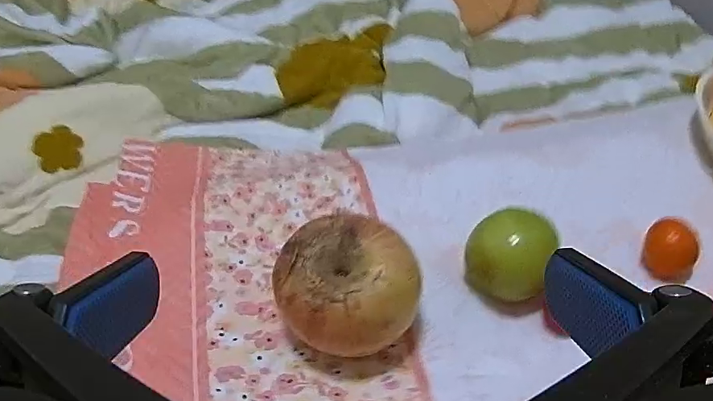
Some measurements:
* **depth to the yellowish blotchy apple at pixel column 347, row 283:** 266mm
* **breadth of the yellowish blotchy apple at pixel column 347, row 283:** 70mm
